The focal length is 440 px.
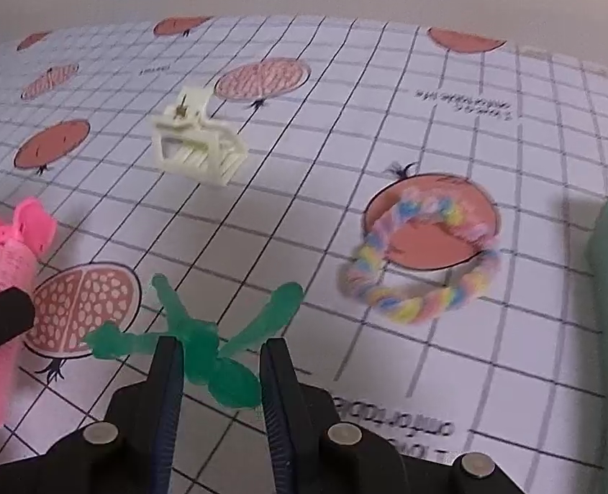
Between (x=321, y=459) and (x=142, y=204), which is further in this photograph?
(x=142, y=204)

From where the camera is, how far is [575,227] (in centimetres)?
20.1

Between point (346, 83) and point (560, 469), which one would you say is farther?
point (346, 83)

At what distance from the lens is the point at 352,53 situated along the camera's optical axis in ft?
1.085

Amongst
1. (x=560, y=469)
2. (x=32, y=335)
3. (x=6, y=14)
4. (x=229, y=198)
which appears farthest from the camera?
(x=6, y=14)

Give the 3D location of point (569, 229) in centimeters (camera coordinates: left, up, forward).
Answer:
(-14.0, 0.8, 20.1)

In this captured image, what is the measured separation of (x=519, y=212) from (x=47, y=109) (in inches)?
15.65

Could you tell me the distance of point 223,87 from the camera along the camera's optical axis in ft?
1.057

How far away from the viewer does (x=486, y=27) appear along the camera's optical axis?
343 mm

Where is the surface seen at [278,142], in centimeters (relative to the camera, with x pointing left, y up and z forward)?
(1.5, 6.5, 26.9)

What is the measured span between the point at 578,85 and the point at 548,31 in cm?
8.4

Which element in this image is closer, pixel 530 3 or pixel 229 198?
pixel 229 198

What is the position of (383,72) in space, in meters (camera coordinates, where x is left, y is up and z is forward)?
(-0.063, 0.127, 0.308)

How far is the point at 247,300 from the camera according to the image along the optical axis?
0.649 feet

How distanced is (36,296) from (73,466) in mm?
183

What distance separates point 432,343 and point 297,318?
0.192ft

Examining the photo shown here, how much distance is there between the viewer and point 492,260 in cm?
18.6

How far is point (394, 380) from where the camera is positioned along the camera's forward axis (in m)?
0.167

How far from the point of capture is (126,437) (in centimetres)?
7.5

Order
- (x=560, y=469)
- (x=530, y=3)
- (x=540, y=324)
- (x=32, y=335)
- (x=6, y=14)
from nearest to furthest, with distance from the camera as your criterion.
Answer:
(x=560, y=469)
(x=540, y=324)
(x=32, y=335)
(x=530, y=3)
(x=6, y=14)

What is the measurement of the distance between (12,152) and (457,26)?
41.4cm

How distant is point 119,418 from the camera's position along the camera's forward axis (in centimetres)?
8.2

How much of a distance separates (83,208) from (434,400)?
0.228 metres
